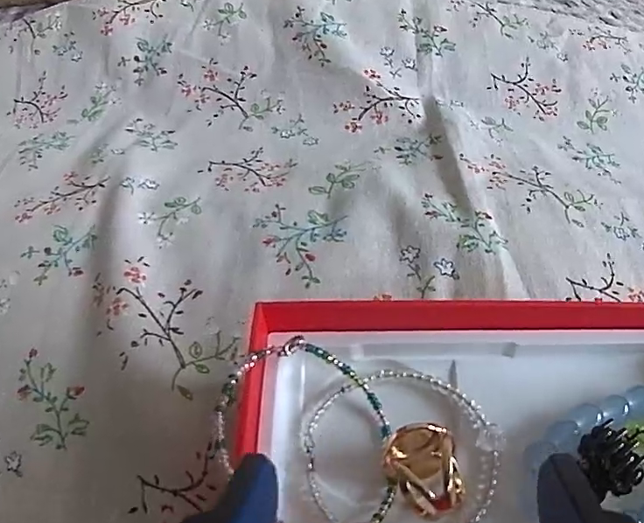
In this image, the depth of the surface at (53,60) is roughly 38 cm.
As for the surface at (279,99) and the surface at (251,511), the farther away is the surface at (279,99).
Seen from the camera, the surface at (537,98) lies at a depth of 36 cm.
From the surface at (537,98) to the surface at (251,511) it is 36 cm.
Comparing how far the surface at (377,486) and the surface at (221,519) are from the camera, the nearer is the surface at (221,519).
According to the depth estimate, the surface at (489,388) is 17 cm from the camera.
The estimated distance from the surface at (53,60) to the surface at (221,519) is 42 cm.
